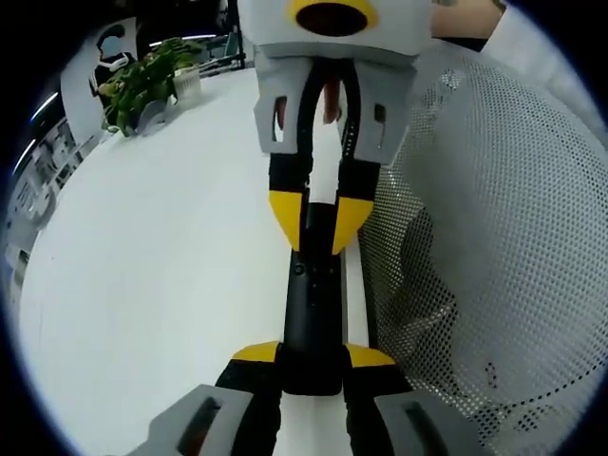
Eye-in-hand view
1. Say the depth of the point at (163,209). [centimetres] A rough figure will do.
20 cm
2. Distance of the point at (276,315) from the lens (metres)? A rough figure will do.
0.14 m
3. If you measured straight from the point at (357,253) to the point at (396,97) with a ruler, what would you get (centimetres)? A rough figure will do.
13 cm
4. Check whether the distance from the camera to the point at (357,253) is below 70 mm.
no
